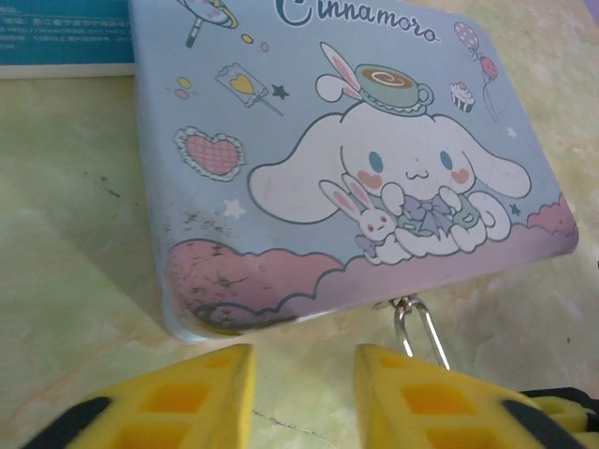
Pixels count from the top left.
**Question:** the camera and point (213, 113) less than 7.6 cm apart?
**Answer:** No.

**Question:** the camera and point (240, 238) less than 5 cm apart?
**Answer:** No.

**Question:** the camera and point (34, 260) less than 10 cm apart?
**Answer:** No.

**Question:** the camera and point (374, 400) less than 14 cm apart?
**Answer:** Yes.

